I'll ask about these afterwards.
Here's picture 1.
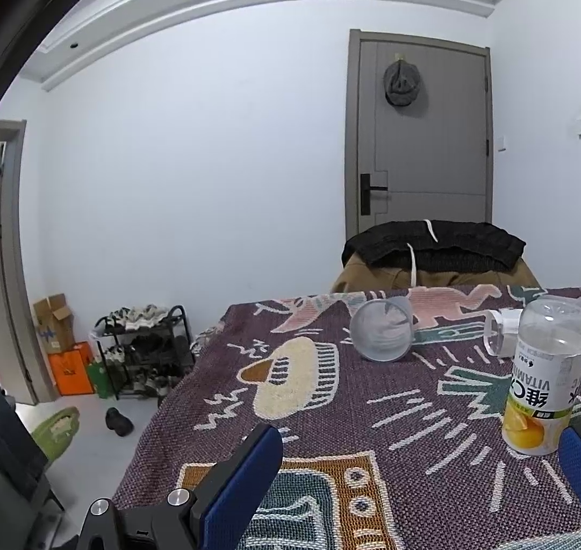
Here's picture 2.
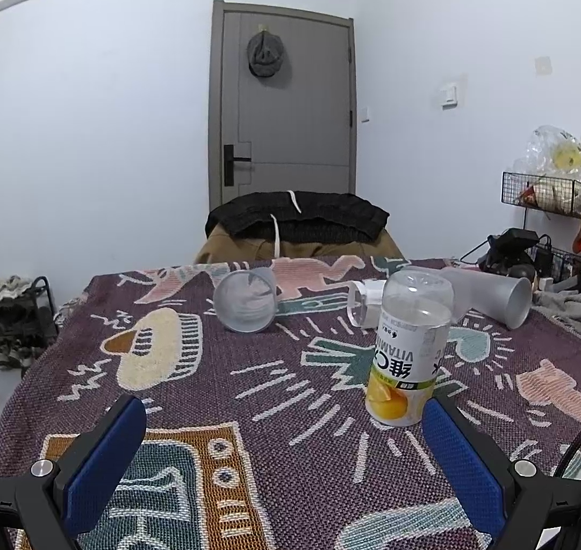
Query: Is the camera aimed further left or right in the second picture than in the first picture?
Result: Right
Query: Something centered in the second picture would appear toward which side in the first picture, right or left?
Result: Right
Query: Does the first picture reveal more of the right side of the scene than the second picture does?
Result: No
